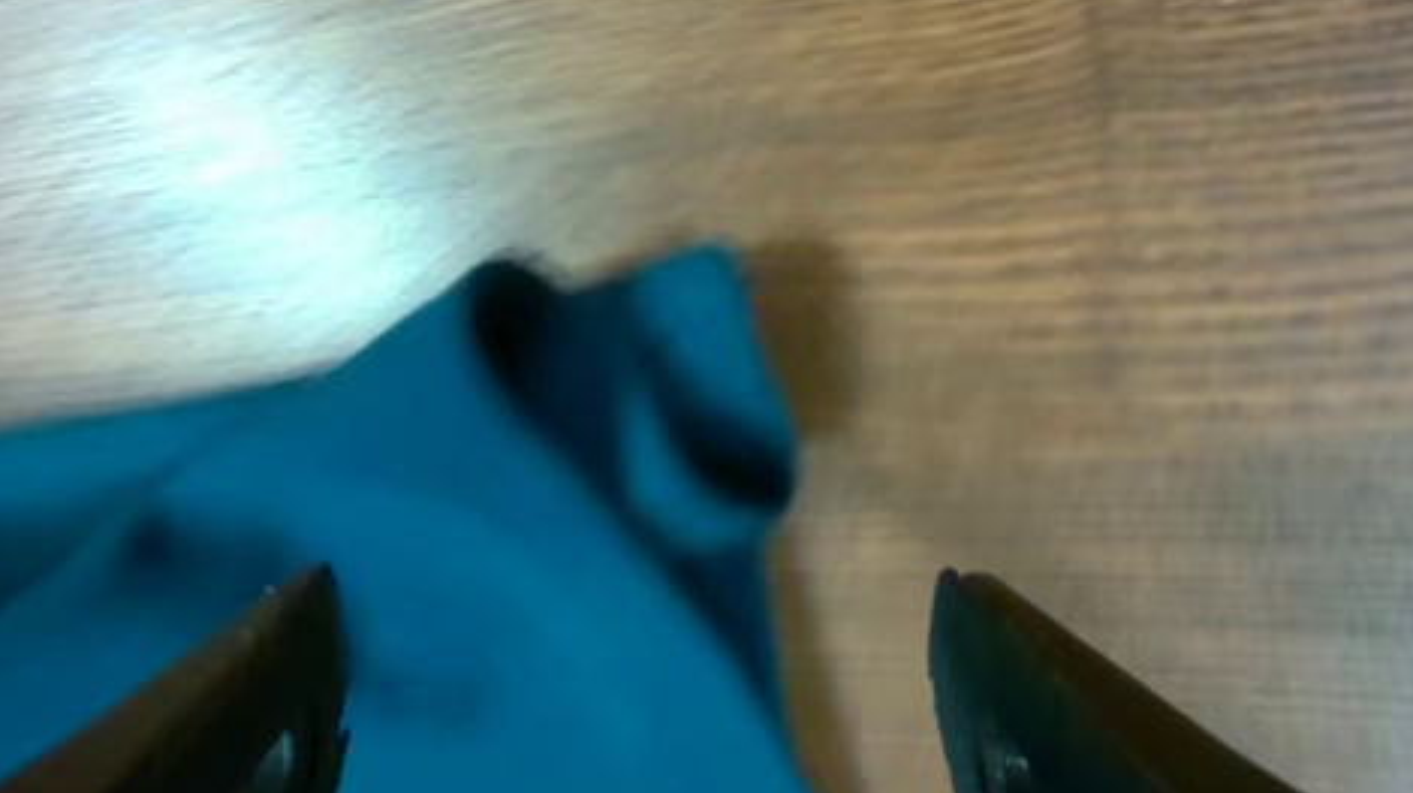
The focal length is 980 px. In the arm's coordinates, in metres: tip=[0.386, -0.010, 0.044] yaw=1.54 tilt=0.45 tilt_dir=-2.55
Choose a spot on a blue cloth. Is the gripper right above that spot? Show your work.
Blue cloth: pixel (531, 468)
Where the gripper would land: (748, 480)
Offset right in the image: about -0.031 m
Offset up in the image: about 0.000 m
Image right, in the arm's axes = (cos(yaw), sin(yaw)) = (cos(1.54), sin(1.54)) = (0.031, 1.000)
Image up, in the arm's axes = (-sin(yaw), cos(yaw)) = (-1.000, 0.031)
Move = offset right * image right + offset up * image up = -0.031 * (0.031, 1.000) + 0.000 * (-1.000, 0.031) = (-0.001, -0.031) m
Target = tip + move = (0.386, -0.010) + (-0.001, -0.031) = (0.385, -0.041) m
Distance to move = sqrt((-0.001)^2 + (-0.031)^2) = 0.031 m
Lined up (within 0.02 m)? 0.031 >= 0.02, so no
